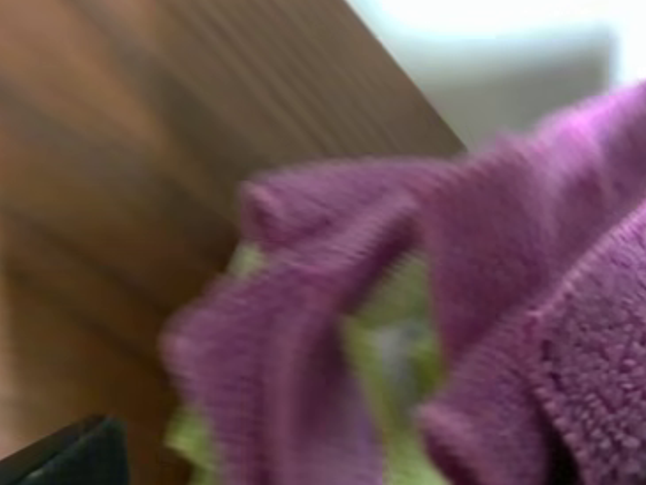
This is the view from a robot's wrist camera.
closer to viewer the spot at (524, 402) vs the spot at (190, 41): the spot at (524, 402)
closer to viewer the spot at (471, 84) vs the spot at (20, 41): the spot at (20, 41)
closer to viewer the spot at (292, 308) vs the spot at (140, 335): the spot at (292, 308)
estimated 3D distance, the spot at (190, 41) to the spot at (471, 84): 0.134 m
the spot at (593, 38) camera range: 0.233 m
